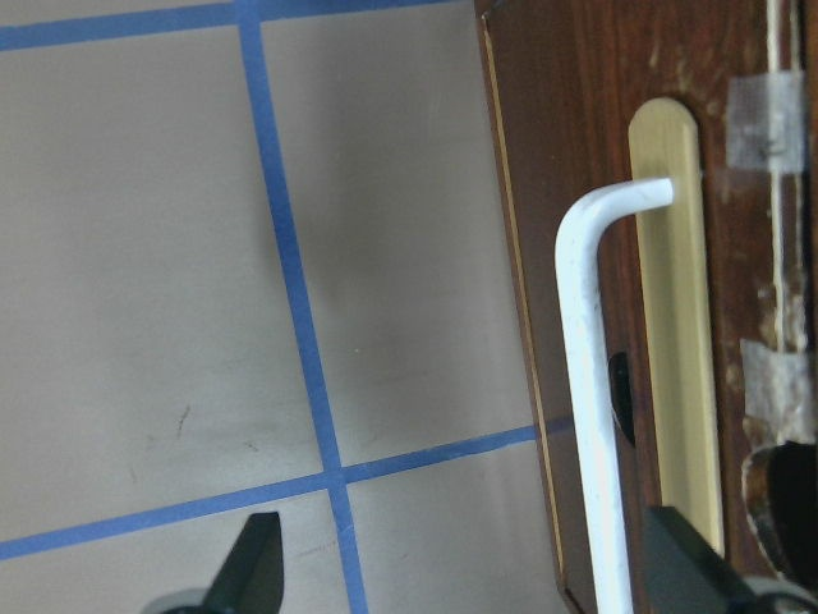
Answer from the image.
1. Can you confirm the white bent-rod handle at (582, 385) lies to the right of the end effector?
yes
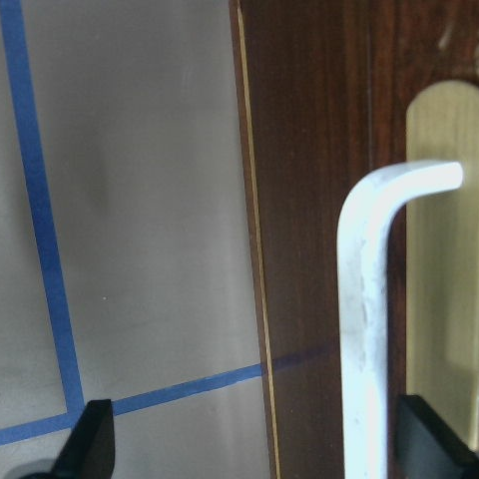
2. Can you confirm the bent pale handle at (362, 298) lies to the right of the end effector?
yes
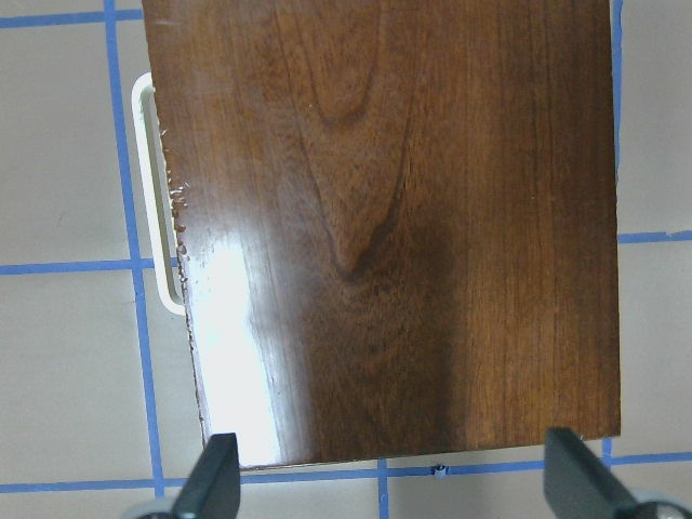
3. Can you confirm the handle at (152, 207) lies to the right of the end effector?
no
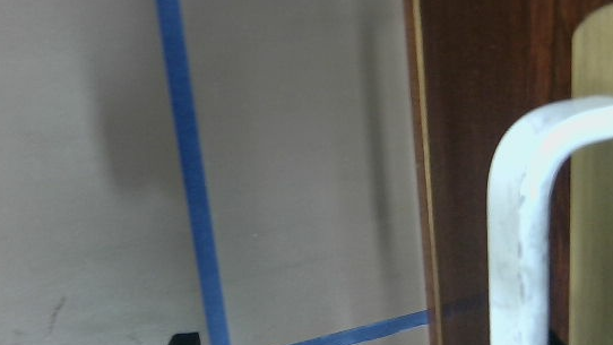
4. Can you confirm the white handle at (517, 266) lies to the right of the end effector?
yes
